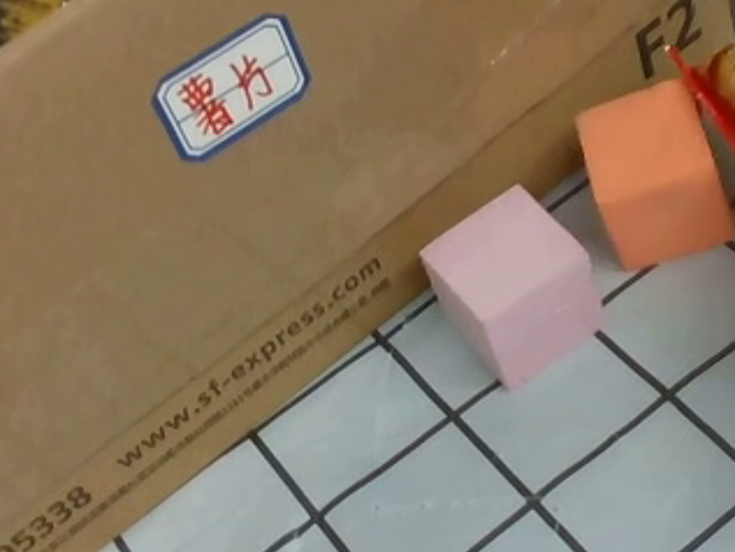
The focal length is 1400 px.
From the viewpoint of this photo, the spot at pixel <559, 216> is 43.5 cm away.
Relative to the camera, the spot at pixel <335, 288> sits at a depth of 40.6 cm.
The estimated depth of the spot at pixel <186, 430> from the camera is 40.2 cm.
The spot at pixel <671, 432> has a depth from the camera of 37.6 cm.
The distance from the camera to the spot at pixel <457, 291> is 38.5 cm.
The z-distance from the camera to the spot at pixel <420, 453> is 39.8 cm.
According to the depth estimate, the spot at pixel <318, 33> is 35.2 cm from the camera.
